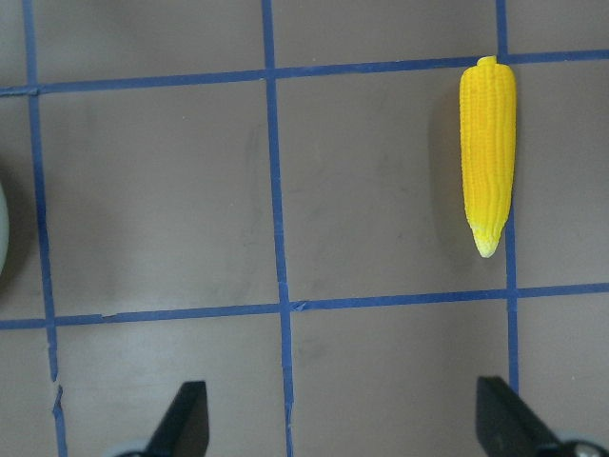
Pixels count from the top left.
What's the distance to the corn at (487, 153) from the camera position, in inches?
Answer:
16.0 in
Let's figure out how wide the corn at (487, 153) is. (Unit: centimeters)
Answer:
4.8 cm
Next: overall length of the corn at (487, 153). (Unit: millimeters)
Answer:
189 mm
